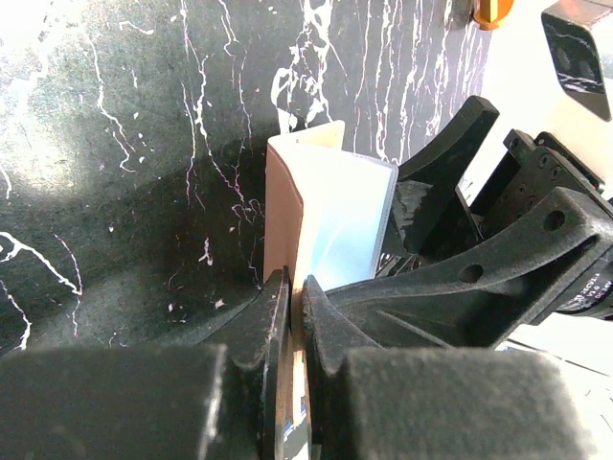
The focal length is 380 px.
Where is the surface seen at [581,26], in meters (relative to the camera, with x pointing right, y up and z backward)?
(0.102, 0.074, -0.134)

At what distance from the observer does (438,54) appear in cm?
39.7

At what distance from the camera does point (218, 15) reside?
0.159 metres

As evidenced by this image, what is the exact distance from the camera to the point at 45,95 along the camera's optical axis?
11.4 cm

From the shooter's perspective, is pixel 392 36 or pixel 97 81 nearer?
pixel 97 81

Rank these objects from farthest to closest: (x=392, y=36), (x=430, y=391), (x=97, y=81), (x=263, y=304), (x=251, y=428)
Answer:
(x=392, y=36) > (x=97, y=81) > (x=263, y=304) > (x=251, y=428) > (x=430, y=391)

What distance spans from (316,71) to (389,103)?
4.76 inches

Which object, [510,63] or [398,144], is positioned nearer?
[398,144]

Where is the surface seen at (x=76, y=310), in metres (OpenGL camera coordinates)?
(-0.085, -0.029, -0.141)

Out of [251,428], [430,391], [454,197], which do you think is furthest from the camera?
[454,197]

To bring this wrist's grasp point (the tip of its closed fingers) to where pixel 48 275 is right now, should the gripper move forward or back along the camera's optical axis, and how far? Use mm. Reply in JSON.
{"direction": "back", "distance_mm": 20}

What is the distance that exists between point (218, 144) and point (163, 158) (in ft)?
0.103

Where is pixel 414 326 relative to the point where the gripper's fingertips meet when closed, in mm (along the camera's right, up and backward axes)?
(53, -22, -16)

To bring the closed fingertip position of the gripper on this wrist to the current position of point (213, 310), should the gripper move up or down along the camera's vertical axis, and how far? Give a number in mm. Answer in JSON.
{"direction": "down", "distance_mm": 24}

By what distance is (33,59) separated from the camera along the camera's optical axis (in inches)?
4.31

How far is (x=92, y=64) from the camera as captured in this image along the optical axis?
0.405 ft

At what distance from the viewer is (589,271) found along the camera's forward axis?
133mm

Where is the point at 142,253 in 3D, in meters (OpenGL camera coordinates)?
(-0.067, -0.009, -0.159)

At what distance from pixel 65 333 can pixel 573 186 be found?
7.81 inches

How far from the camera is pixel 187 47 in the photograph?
0.151 m

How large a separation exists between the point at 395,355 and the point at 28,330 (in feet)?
0.465

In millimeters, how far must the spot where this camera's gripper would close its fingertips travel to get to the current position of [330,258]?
26

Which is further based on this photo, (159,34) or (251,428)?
(159,34)

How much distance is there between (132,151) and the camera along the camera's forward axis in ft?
0.469

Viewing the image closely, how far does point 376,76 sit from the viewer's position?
0.962 ft

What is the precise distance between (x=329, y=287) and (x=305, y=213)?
7.0 cm

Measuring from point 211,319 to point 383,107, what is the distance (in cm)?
22.5
